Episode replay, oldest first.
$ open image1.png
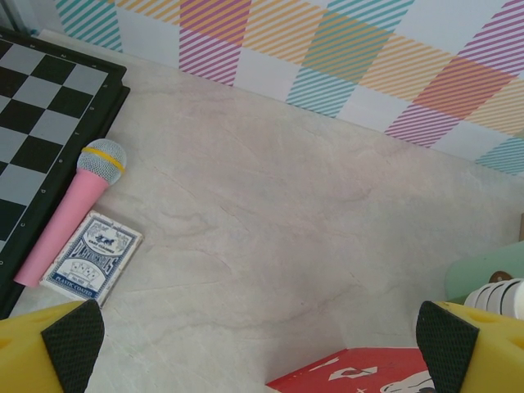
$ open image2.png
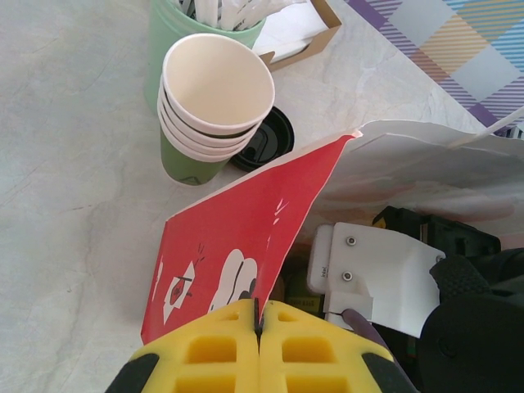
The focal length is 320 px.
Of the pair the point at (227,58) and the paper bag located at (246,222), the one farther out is the point at (227,58).
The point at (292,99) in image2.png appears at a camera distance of 19 inches.
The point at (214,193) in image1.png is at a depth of 17 inches.
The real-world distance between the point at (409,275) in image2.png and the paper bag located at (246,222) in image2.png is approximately 4 inches.
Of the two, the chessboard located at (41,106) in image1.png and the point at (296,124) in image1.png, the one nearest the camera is the chessboard located at (41,106) in image1.png.
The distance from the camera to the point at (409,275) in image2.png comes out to 7 inches.
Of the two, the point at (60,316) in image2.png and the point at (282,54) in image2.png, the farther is the point at (282,54) in image2.png.
